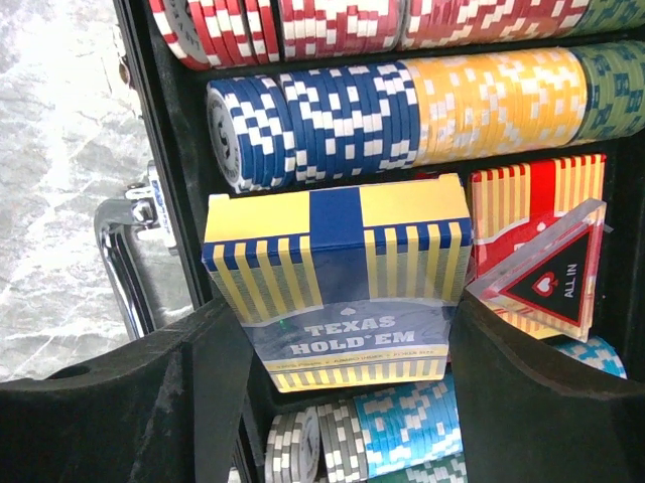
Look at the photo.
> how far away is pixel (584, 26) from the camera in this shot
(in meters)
0.154 metres.
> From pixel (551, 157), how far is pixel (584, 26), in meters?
0.053 metres.
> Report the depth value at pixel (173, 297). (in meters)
0.204 metres.
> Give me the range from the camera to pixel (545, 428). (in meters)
0.060 metres.
